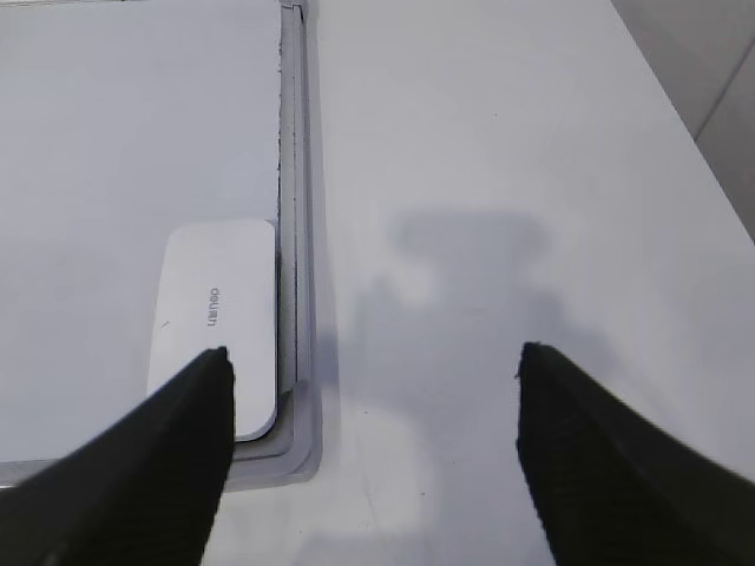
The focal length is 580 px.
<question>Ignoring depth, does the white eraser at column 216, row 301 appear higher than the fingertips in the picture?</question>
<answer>Yes.</answer>
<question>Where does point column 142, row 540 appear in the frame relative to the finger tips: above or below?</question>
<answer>Point column 142, row 540 appears below the finger tips in the frame.</answer>
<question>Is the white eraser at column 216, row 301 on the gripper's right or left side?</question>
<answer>The white eraser at column 216, row 301 lies to the gripper's left.</answer>
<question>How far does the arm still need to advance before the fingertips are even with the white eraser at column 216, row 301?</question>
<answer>Looking down the gripper's axis, the fingertips are behind the white eraser at column 216, row 301 by 16.9 centimeters.</answer>
